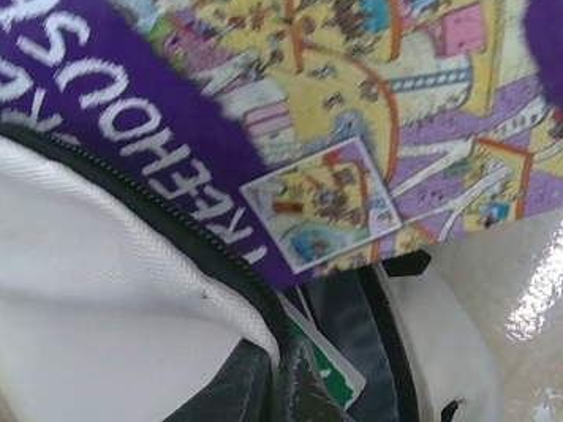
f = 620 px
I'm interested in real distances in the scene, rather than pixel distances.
The distance from the point at x=492, y=177 to the point at x=394, y=22 is 0.061 meters.
The point at x=64, y=149 appears at a camera distance of 0.146 meters.
Out of the point at x=106, y=57 and the point at x=364, y=241, the one further from the camera is the point at x=364, y=241.
Taking depth into account, the point at x=106, y=57 and the point at x=204, y=203 are 0.047 meters apart.
The point at x=364, y=241 and the point at x=64, y=149 sit about 0.094 meters from each other.
The camera's distance to the point at x=394, y=22 comes out to 0.149 meters.
